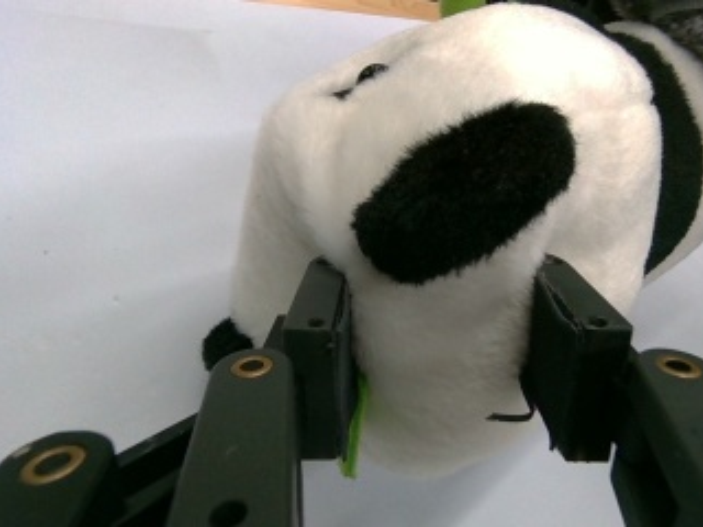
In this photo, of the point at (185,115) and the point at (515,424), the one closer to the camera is the point at (515,424).
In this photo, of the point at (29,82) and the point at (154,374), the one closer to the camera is the point at (154,374).
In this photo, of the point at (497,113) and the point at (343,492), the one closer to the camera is the point at (497,113).
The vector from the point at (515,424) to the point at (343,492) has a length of 0.08 metres.
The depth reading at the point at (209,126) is 0.24 metres.
